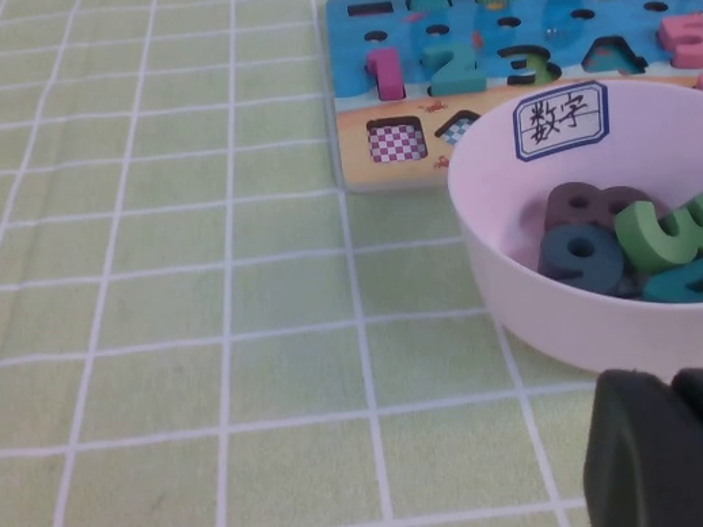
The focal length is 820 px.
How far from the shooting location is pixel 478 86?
38.8 centimetres

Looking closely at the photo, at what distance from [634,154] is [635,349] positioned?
0.102m

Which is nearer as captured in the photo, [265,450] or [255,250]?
[265,450]

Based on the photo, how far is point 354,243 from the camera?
0.323 m

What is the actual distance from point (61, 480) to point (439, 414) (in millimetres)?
118

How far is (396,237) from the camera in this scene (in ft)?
1.064

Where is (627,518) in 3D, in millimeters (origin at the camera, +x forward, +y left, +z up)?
(99, -33, -30)

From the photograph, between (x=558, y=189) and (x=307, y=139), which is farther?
(x=307, y=139)

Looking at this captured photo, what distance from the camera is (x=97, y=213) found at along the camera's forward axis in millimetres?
351

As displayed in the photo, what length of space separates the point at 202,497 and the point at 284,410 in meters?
0.037

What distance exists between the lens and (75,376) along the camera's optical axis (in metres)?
0.285

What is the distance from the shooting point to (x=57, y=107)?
16.44 inches

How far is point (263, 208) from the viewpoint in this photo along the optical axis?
345 millimetres

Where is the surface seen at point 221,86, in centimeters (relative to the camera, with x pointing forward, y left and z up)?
(42.2, 6.6, 9.1)

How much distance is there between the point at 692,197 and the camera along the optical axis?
0.305 metres

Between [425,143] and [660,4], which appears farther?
[660,4]

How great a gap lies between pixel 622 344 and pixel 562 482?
4.4 centimetres

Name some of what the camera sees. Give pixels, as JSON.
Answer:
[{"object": "bowl", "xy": [497, 249]}]
